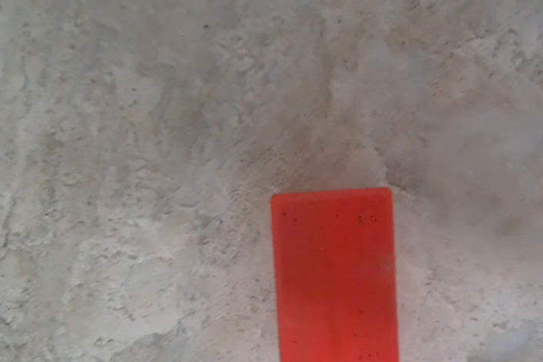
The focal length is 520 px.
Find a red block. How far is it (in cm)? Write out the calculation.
Location: (332, 230)
Edges: (278, 323), (396, 315)
Span in pixels = sqrt((396 - 278)**2 + (323 - 315)**2) = 118 px
Physical span ~ 2.9 cm
Distance from the camera = focal length * physical span / span in pixels = 520 * 2.9 / 118 = 12.8 cm
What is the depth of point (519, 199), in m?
0.153
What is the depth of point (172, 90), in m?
0.152
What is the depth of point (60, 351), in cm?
15.8
